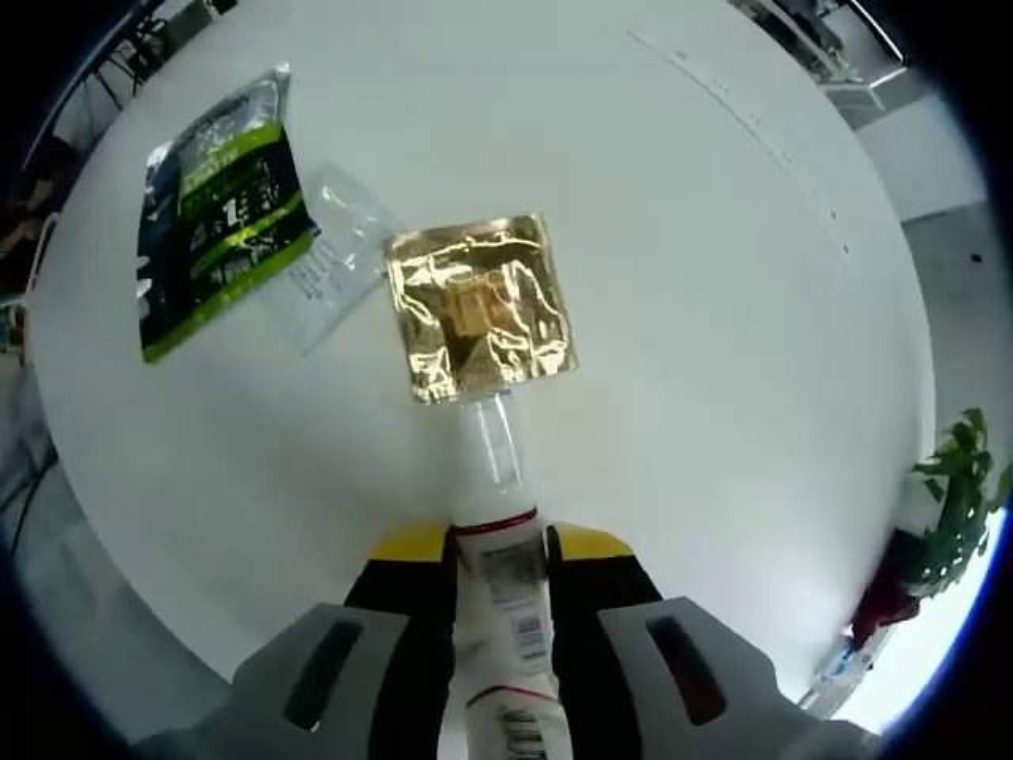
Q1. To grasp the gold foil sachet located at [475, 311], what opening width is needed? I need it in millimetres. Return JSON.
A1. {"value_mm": 64}

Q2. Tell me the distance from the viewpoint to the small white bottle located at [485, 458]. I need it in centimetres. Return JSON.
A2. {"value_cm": 12.4}

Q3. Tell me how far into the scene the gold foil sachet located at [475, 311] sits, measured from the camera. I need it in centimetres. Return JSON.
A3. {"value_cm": 12.4}

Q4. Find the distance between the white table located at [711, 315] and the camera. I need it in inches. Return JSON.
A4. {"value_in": 5.5}

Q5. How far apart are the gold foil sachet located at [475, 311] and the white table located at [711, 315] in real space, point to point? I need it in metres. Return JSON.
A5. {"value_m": 0.114}

